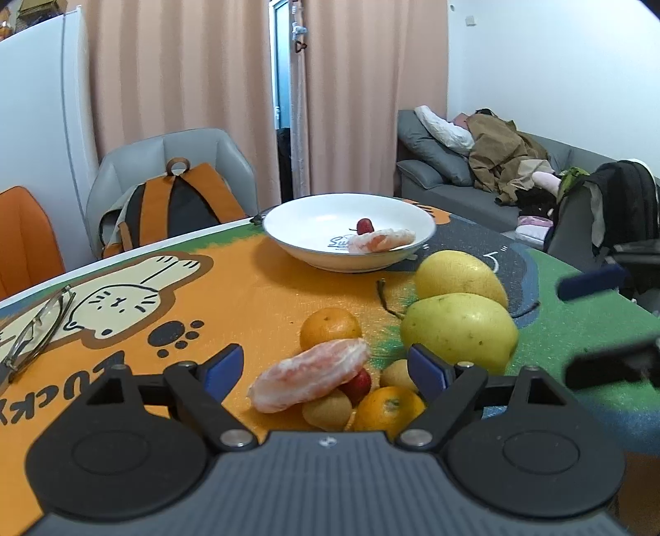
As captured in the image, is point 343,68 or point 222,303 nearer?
point 222,303

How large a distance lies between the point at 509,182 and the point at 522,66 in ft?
3.661

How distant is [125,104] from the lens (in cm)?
99.3

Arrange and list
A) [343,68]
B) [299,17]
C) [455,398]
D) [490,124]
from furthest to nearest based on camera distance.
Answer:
[490,124], [343,68], [299,17], [455,398]

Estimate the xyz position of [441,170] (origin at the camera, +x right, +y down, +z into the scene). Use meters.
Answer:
(0.784, -0.719, 1.904)

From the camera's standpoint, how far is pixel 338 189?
1.854 m

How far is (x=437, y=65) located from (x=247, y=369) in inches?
103.40

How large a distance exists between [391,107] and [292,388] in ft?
6.942

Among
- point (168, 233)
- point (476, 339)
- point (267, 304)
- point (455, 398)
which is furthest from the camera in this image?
point (168, 233)

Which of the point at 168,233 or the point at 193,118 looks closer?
the point at 168,233

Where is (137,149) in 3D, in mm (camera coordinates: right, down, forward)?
(-526, -352, 684)

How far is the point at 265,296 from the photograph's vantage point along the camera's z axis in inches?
11.48

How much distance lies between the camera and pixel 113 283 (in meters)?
0.314

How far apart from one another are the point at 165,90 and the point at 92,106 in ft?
1.167

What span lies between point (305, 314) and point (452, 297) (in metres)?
0.130

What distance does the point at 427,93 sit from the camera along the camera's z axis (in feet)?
6.619

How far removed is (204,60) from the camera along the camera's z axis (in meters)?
1.105

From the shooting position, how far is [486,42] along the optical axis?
5.726 feet

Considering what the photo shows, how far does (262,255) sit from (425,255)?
0.199 m

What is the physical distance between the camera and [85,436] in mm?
46

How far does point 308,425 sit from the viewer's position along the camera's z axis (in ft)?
0.554

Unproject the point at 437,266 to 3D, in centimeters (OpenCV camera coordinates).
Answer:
(8.7, -0.7, 23.1)

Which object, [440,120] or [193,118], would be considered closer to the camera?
[193,118]
